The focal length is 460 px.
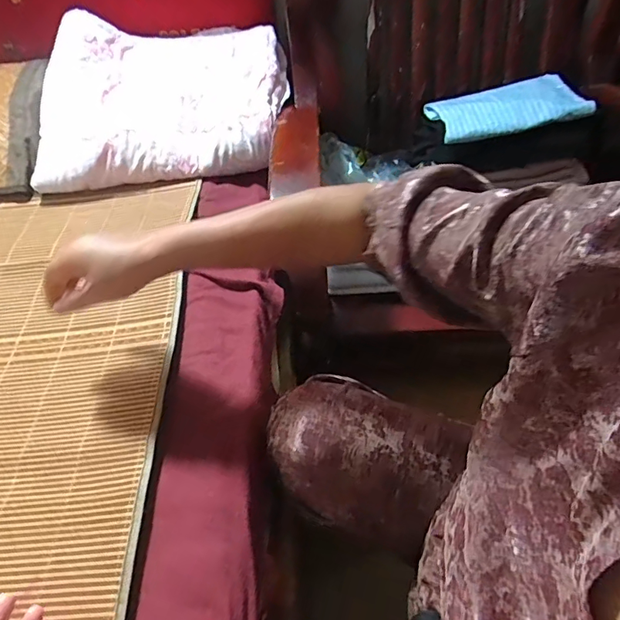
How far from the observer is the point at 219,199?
2.539 ft

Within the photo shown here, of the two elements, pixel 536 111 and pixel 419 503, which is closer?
pixel 419 503

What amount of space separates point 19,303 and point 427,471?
60.5 centimetres

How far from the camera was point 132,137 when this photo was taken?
2.552 ft

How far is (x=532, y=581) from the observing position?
273mm

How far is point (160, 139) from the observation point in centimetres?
78.4

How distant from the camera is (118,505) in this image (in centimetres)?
46.2

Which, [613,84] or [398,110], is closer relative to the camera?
[613,84]

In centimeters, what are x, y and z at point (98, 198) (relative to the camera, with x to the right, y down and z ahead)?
(-37.4, -19.8, 81.6)

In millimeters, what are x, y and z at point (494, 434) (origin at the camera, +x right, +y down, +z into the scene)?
(118, 79, 295)

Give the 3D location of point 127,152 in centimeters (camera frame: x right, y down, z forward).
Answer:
(-30.8, -26.4, 77.7)

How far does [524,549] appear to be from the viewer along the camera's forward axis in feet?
0.921

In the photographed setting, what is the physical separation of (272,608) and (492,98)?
2.898ft

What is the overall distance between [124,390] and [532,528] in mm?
449

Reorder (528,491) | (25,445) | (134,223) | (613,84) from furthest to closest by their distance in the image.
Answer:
1. (613,84)
2. (134,223)
3. (25,445)
4. (528,491)

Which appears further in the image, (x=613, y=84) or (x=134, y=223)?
(x=613, y=84)

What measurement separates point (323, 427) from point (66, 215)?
612 millimetres

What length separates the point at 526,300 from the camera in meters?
0.291

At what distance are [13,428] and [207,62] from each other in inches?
28.92

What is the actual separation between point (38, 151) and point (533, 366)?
87.7 cm

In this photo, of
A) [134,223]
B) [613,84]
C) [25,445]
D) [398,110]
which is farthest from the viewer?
[398,110]

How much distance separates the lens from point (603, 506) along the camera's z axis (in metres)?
0.234

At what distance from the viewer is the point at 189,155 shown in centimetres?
78.6
